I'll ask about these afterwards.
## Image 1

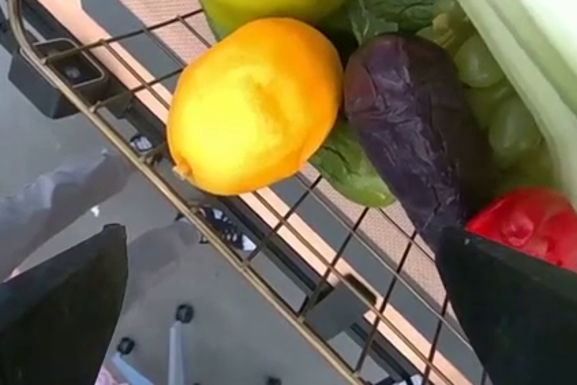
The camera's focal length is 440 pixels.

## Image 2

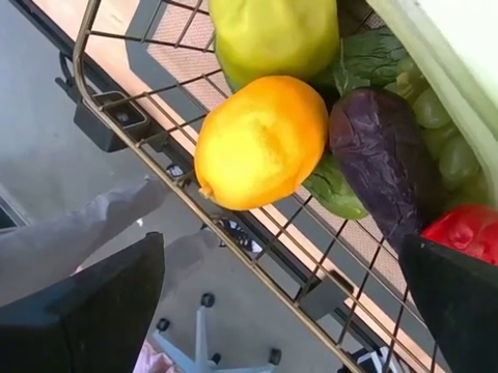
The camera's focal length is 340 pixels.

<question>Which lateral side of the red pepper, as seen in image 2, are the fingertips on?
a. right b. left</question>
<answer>b</answer>
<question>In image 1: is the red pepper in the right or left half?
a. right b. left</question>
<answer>a</answer>
